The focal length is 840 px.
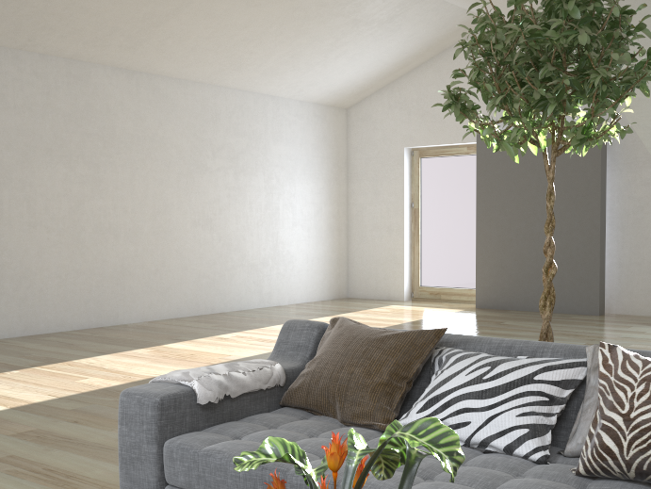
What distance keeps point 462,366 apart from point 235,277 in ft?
26.3

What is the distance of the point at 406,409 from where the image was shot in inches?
112

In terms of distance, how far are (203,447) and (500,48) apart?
5.58ft

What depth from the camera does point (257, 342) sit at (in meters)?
7.64

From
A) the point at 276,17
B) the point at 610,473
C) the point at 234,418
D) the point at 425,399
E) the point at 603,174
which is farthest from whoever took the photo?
the point at 603,174

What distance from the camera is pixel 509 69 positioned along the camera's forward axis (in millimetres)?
3119

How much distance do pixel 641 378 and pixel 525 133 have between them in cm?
116

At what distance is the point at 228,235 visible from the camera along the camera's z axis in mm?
10375

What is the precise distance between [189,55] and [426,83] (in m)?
3.63

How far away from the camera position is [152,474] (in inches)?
103

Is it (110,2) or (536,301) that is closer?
(110,2)

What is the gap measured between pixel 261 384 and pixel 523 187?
7.91 m

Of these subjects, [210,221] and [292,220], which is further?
[292,220]

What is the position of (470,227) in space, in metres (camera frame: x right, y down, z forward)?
(1.97, -0.23, 11.34)

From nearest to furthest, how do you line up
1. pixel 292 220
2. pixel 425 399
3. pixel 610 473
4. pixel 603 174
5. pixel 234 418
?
pixel 610 473
pixel 425 399
pixel 234 418
pixel 603 174
pixel 292 220

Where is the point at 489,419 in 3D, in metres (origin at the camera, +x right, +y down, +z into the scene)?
(0.48, 0.51, 2.42)

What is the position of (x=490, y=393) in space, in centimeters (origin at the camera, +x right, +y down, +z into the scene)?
(49, 44, 246)

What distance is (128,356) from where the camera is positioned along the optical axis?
6846mm

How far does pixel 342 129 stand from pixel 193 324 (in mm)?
4383

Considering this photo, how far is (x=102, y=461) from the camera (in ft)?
12.4

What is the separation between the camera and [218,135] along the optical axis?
10.2 meters

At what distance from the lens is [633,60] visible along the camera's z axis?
3047mm

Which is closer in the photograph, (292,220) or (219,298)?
(219,298)
